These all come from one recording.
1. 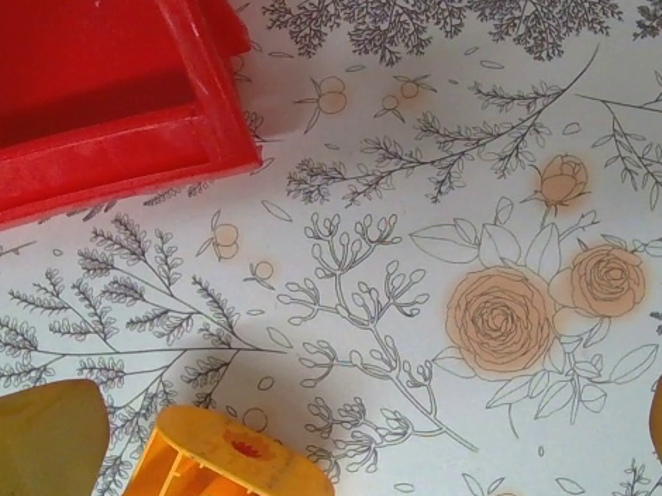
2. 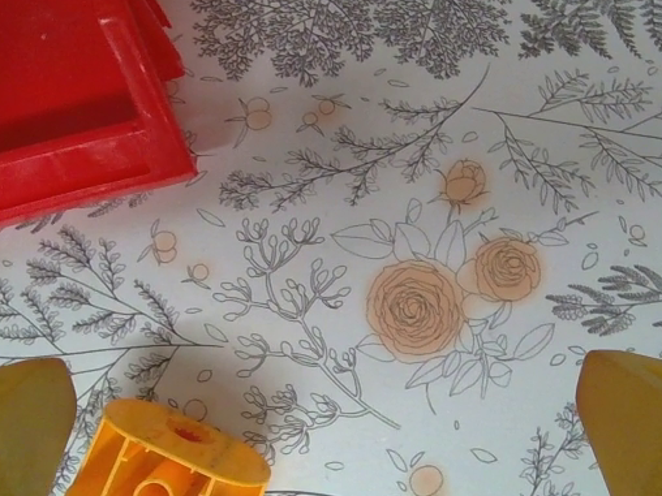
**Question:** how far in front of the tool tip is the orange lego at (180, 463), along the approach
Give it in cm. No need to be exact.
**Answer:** 5 cm along the approach axis.

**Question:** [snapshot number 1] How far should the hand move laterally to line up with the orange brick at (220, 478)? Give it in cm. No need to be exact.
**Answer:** Something like 5 cm to the left.

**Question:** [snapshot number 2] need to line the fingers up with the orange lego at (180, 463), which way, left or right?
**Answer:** Going by the photo, left.

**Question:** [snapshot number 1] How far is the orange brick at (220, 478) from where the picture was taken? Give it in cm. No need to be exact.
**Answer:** I'd estimate 17 cm.

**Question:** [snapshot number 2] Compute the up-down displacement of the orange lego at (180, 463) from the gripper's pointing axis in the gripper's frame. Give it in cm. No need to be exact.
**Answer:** Around 8 cm down, I think.

